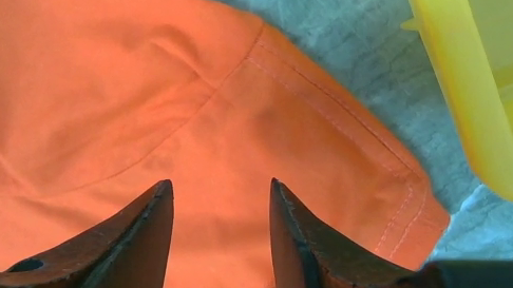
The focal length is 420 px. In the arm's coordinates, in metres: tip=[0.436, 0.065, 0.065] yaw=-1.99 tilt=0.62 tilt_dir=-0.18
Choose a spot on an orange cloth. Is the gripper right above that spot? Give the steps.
Orange cloth: at (62, 79)
Spot straight below the gripper: (242, 149)
Offset right in the image ~ -0.089 m
Offset up in the image ~ 0.032 m
Image right, in the arm's axes = (cos(yaw), sin(yaw)) = (cos(-1.99), sin(-1.99)) = (-0.407, -0.913)
Image up, in the arm's axes = (-sin(yaw), cos(yaw)) = (0.913, -0.407)
Move = offset right * image right + offset up * image up = -0.089 * (-0.407, -0.913) + 0.032 * (0.913, -0.407) = (0.065, 0.068) m
New position = tip + move = (0.436, 0.065) + (0.065, 0.068) = (0.501, 0.133) m
Distance to move = sqrt(0.065**2 + 0.068**2) = 0.094 m
Lined up (within 0.02 m)? 0.094 >= 0.02, so no
